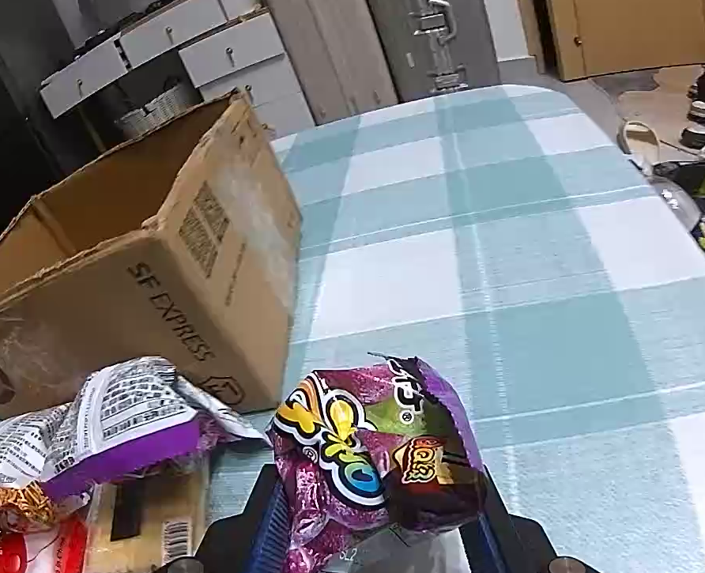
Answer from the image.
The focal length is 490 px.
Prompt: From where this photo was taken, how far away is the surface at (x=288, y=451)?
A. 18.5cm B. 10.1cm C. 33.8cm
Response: B

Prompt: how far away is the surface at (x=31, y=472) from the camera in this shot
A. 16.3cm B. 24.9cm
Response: A

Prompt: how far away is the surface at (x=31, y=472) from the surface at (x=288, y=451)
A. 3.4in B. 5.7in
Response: B

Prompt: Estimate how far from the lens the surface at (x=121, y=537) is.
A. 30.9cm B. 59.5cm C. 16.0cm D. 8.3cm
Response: C

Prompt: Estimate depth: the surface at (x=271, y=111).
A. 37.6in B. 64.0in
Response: B

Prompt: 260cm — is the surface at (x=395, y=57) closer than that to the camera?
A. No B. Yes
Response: B

